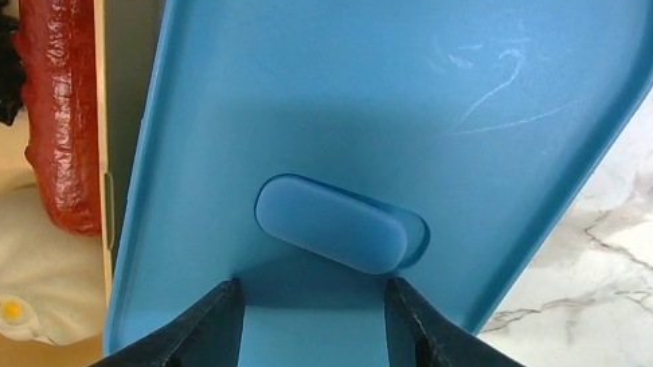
To reach the red sausage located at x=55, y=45 from the image centre, should the gripper move away from or towards the image's left edge?
Answer: towards
To push the red sausage away from the blue lid, should I put my hand on the left or right side of the red sausage, as seen from the camera?
Answer: right
